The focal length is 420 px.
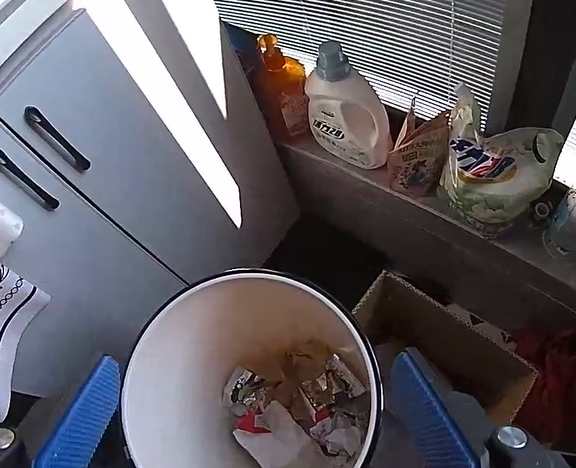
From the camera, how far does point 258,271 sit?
376 millimetres

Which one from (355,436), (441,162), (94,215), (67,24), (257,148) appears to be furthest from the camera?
(257,148)

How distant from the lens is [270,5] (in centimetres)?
67.7

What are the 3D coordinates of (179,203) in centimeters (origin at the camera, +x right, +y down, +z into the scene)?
(-18.3, -5.1, 68.7)

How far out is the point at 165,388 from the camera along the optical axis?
1.331 ft

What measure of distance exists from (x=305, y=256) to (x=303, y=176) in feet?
0.857

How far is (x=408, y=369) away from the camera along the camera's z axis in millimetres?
104

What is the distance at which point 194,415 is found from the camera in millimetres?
451

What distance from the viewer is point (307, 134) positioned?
833 mm

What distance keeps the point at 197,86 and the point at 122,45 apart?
6.22 inches

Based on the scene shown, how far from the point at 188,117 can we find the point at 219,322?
335 mm

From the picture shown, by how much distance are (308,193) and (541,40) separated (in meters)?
0.640

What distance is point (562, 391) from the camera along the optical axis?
655 millimetres

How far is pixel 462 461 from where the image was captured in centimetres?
6.9

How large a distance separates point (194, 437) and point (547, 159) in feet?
1.913

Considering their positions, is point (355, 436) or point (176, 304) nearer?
point (176, 304)

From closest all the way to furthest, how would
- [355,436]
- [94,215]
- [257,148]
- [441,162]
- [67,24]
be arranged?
[67,24] < [355,436] < [94,215] < [441,162] < [257,148]

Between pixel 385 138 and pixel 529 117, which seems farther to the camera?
pixel 385 138

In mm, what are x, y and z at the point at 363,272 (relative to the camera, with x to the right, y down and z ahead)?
(195, 99, 1057)

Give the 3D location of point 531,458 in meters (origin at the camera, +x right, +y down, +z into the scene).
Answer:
(0.050, 0.044, 0.064)

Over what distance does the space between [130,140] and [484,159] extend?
507 millimetres

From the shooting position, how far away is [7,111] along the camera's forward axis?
36.5 centimetres
